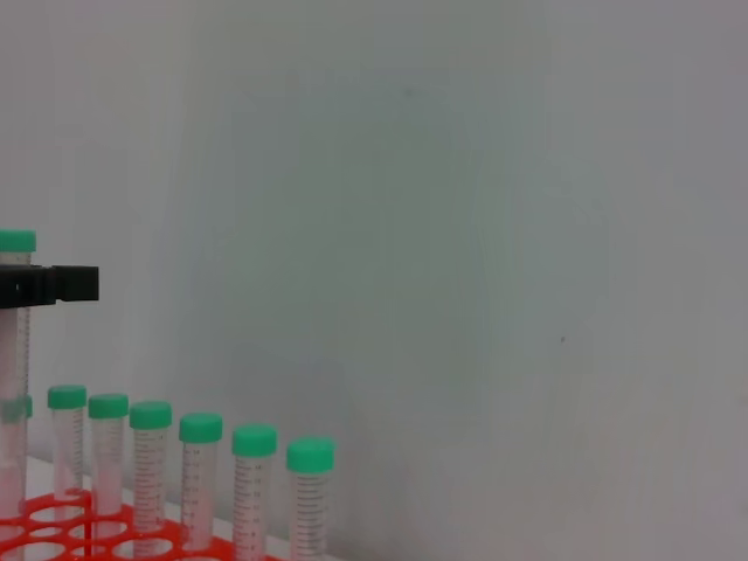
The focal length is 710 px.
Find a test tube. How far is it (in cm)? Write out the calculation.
Pixel: (255, 441)
Endpoints: (234, 492), (268, 492)
Apparent size = 268 - 234 = 34 px
Physical size ≈ 1.5 cm
Distance from the camera = focal length * physical size / apparent size = 710 * 1.5 / 34 = 31.3 cm
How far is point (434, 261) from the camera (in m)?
0.43
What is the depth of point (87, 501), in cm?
38.0
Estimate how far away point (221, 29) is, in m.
0.52
